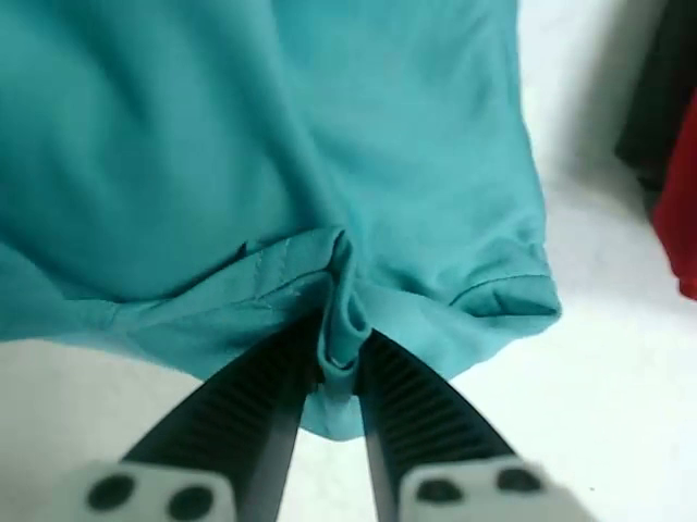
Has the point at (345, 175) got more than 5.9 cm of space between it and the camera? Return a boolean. true
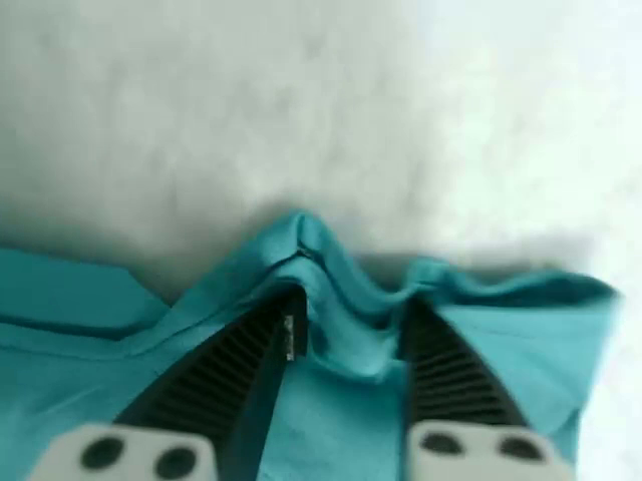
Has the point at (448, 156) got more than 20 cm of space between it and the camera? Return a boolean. false
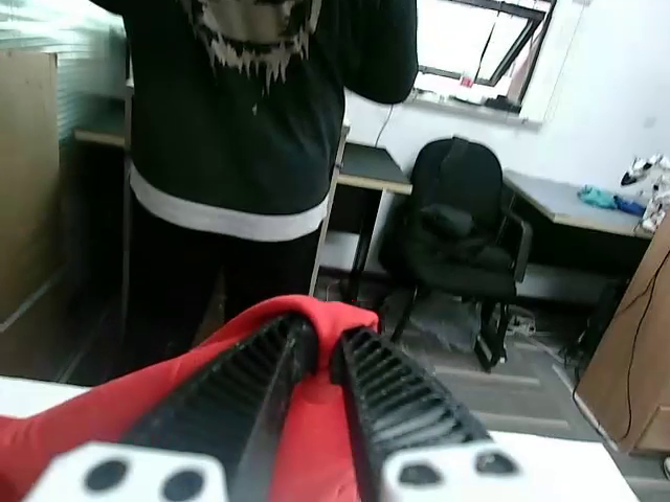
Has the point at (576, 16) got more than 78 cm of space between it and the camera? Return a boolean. true
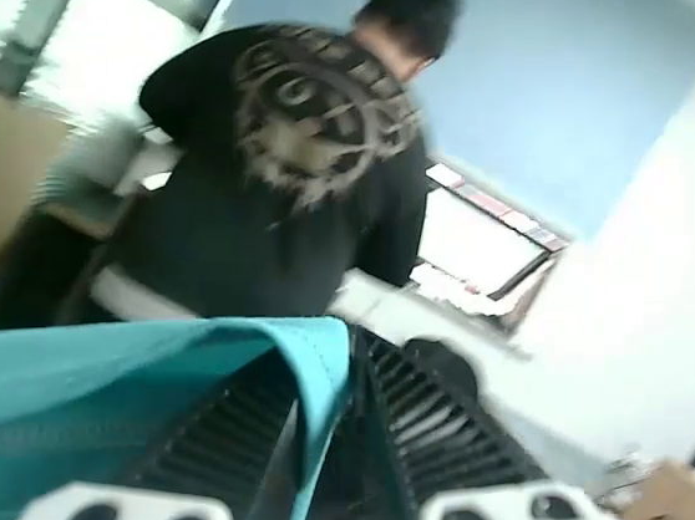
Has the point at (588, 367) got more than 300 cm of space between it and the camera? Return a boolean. false
